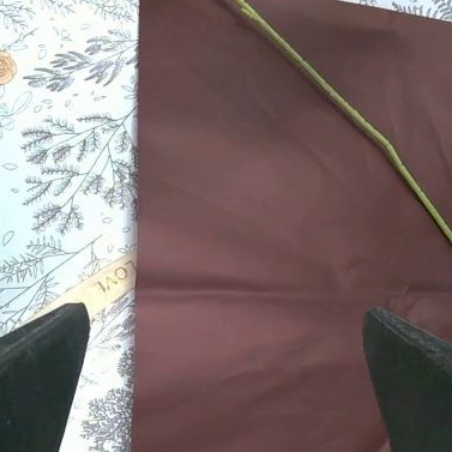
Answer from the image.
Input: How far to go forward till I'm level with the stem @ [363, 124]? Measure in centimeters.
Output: 27.2 cm
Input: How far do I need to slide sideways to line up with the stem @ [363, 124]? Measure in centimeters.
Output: right by 11.8 cm
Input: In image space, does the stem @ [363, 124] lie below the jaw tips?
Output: no
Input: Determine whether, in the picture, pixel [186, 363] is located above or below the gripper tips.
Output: below
